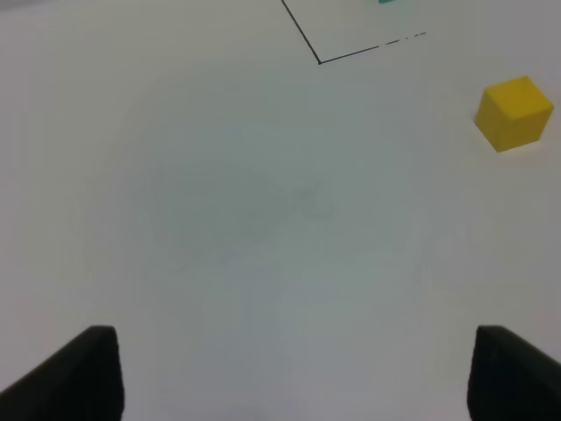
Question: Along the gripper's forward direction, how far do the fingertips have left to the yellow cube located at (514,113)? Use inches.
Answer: 12.1 in in the pointing direction.

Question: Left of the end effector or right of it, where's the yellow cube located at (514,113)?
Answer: Right!

